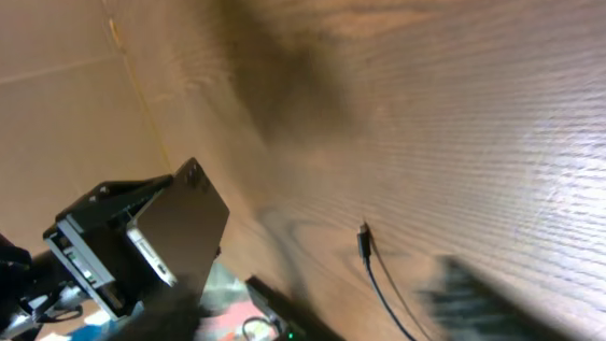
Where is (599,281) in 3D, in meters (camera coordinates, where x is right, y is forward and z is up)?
(0.153, 0.179, -0.057)

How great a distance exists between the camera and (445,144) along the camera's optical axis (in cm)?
22.1

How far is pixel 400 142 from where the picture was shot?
25.0 cm

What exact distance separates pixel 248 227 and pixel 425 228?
0.402m

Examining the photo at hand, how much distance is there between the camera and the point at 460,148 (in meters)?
0.214

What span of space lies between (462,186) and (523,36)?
0.097 meters

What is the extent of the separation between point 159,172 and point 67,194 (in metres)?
0.217

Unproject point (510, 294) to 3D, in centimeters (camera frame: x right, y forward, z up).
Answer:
(13.6, 22.7, -8.1)

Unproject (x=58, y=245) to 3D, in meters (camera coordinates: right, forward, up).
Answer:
(-0.191, 0.273, -0.059)

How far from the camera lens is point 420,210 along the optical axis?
0.263 m

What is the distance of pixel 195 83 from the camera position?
0.540 m

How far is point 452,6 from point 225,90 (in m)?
0.334

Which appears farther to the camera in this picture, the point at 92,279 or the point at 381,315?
the point at 381,315

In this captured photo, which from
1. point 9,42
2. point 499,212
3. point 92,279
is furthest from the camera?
point 9,42

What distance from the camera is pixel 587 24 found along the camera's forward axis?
0.141 m

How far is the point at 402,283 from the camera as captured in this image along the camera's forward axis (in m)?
0.318

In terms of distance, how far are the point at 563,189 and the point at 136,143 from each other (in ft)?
3.076

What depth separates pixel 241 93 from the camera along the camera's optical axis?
42.5 centimetres

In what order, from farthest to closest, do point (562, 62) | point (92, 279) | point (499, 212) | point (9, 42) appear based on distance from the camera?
1. point (9, 42)
2. point (92, 279)
3. point (499, 212)
4. point (562, 62)

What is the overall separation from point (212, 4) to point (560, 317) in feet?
1.375

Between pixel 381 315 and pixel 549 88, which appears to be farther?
pixel 381 315

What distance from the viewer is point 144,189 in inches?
11.39
